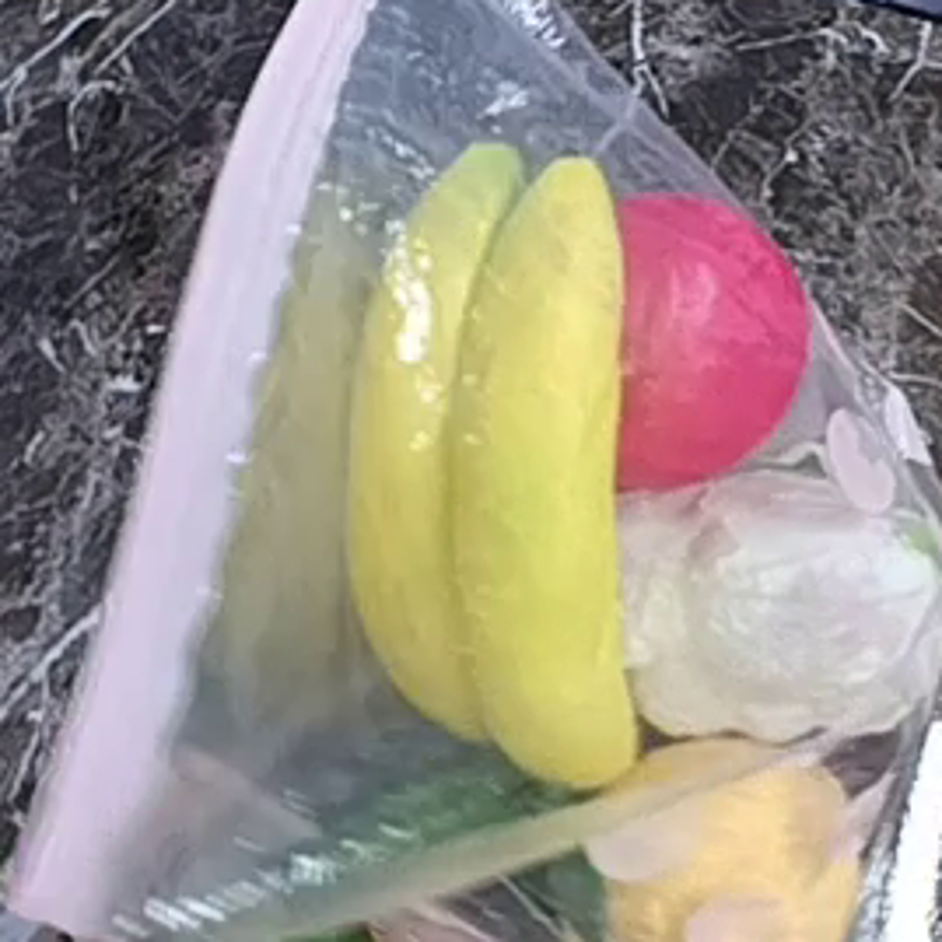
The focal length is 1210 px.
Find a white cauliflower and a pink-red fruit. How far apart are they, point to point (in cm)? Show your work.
White cauliflower: at (782, 604), depth ≈ 26.8 cm
Pink-red fruit: at (695, 323), depth ≈ 28.1 cm
Difference across the image ≈ 6.7 cm
Depth difference = 28.1 - 26.8 = 1.3 cm
Straight-line distance = √(difference across the image² + depth difference²) = √(6.7² + 1.3²) = 6.8 cm
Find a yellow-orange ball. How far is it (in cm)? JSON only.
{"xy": [730, 880], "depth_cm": 26.6}
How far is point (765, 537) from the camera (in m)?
0.27
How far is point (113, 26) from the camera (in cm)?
62.5
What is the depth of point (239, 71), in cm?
60.5
